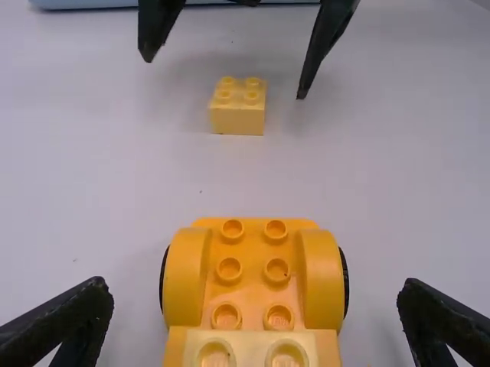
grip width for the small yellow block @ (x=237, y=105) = 32 millimeters
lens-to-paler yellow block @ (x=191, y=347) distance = 70 millimeters
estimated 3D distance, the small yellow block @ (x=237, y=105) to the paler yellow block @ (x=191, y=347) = 134 millimeters
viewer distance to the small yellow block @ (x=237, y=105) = 173 millimeters
